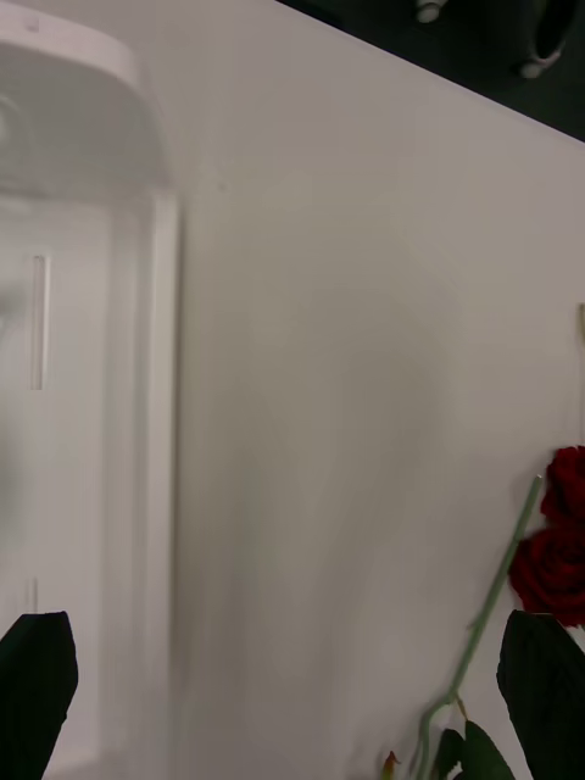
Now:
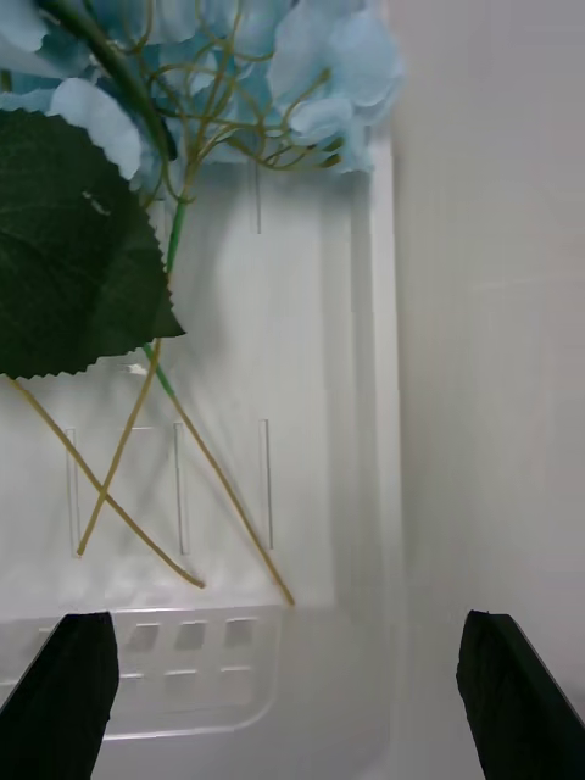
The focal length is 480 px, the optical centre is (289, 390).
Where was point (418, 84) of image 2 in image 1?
[207, 257]
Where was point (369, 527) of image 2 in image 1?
[137, 675]
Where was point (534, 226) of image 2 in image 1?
[299, 387]
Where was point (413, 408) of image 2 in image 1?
[188, 549]
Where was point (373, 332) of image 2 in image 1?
[146, 496]
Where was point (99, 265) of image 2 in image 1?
out of view
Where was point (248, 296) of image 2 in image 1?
[21, 451]
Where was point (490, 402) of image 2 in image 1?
[257, 539]
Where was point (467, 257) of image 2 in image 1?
[242, 412]
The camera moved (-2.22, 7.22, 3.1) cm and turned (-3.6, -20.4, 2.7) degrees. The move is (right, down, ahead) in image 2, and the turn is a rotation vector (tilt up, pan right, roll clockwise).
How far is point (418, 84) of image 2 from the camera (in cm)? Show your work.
In image 1: (207, 257)
Lens distortion: small
Corrected for the turn = (207, 257) rotated by (3.6, 20.4, -2.7) degrees = (373, 224)
Disparity in y = 224 - 84 = 140 px
Pixels from centre = 224 - 390 = -166 px
Depth = (focal length · move down - pixels from centre · move ahead) / disparity = (480 · 7.22 - (-166) · 3.1) / 140 = (3465.6 - (-514.6)) / 140 = 3980.2 / 140 = 28.4 cm
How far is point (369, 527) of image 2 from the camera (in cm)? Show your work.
In image 1: (137, 675)
Lens distortion: small
Corrected for the turn = (137, 675) rotated by (3.6, 20.4, -2.7) degrees = (327, 628)
Disparity in y = 628 - 527 = 101 px
Pixels from centre = 628 - 390 = 238 px
Depth = (focal length · move down - pixels from centre · move ahead) / disparity = (480 · 7.22 - 238 · 3.1) / 101 = (3465.6 - 737.8) / 101 = 2727.8 / 101 = 27.0 cm
